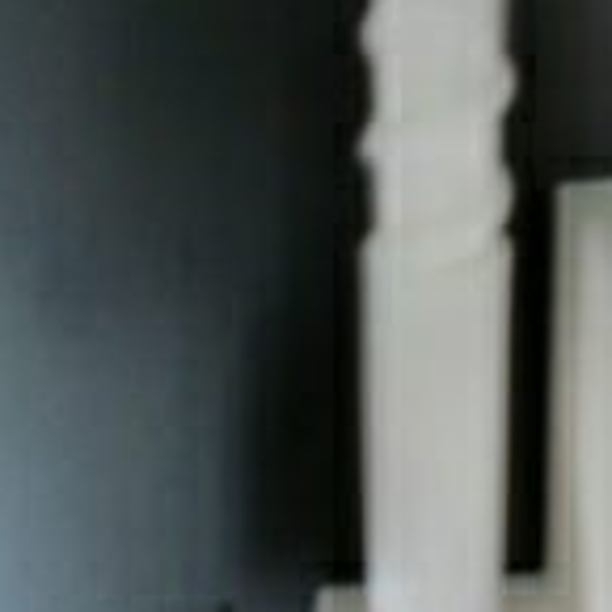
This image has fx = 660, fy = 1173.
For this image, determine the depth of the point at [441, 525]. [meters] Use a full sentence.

Looking through the camera, the point at [441, 525] is about 0.067 meters away.

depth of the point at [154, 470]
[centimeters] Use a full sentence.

In camera coordinates, the point at [154, 470] has a depth of 9.4 centimeters.

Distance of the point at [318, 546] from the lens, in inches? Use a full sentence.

The estimated depth of the point at [318, 546] from the camera is 3.7 inches.

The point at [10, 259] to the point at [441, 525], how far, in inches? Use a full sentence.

The straight-line distance between the point at [10, 259] and the point at [441, 525] is 2.3 inches.

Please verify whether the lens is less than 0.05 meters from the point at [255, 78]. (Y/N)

N.

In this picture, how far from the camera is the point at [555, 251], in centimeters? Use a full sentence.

The estimated depth of the point at [555, 251] from the camera is 8.3 centimeters.

